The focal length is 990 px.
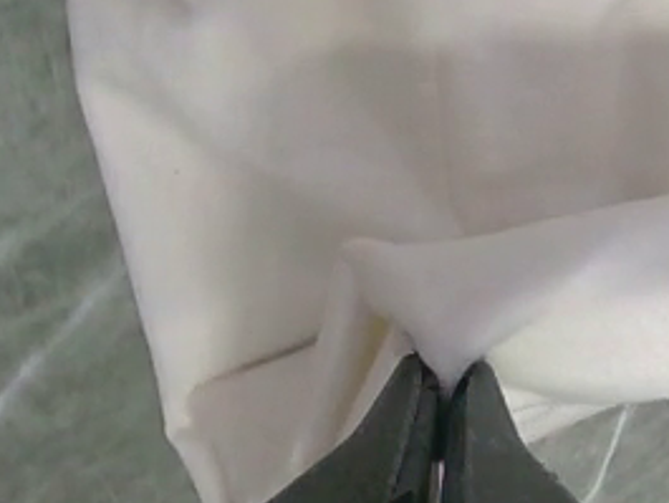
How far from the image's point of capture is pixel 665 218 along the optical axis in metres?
0.176

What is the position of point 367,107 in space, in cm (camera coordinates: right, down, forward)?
(0.9, -3.8, 26.4)

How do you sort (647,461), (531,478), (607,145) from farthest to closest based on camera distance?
(647,461), (607,145), (531,478)

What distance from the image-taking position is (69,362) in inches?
10.44

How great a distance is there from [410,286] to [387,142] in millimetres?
125

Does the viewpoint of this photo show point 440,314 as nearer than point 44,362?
Yes

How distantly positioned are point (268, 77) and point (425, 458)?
15.8 centimetres

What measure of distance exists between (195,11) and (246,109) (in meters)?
0.027

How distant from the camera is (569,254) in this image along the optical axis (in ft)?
0.526

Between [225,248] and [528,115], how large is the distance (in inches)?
3.88

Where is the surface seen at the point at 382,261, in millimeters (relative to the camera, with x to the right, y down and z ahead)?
(8, 2, 160)

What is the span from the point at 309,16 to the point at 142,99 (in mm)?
45

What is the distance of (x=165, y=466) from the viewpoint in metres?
0.295

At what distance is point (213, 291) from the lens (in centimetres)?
26.3

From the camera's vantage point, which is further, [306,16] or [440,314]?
[306,16]

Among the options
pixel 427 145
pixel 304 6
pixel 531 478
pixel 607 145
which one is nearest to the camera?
pixel 531 478

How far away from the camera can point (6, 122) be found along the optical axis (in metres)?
0.230

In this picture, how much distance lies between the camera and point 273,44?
243mm

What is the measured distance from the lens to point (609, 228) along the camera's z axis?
0.171 metres

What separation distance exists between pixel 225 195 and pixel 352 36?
0.052 meters

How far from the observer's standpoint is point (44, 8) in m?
0.223

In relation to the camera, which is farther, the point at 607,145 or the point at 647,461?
the point at 647,461

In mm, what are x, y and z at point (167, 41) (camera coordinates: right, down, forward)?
(-36, -47, 229)
